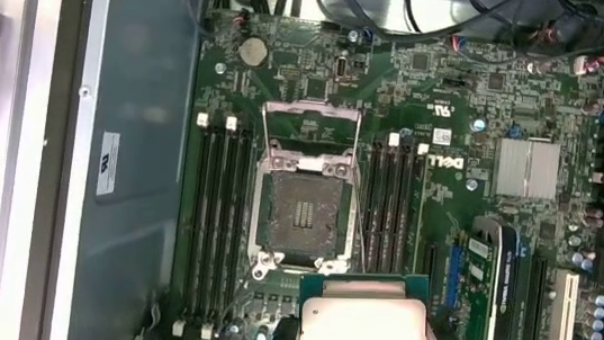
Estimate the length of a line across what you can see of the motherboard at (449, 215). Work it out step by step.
Physical size ≈ 30.9 cm
Endpoints: (182, 188), (595, 230)
Size in pixels = sqrt((595 - 182)^2 + (230 - 188)^2) = 415 px
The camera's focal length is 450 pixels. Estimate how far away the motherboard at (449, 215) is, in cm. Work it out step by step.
Depth = focal length * physical size / size in pixels = 450 * 30.9 / 415 = 33.5 cm
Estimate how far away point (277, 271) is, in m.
0.328
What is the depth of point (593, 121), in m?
0.334
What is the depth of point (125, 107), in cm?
22.6
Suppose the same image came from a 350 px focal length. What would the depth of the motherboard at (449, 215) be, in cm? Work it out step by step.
Depth = focal length * physical size / size in pixels = 350 * 30.9 / 415 = 26.1 cm
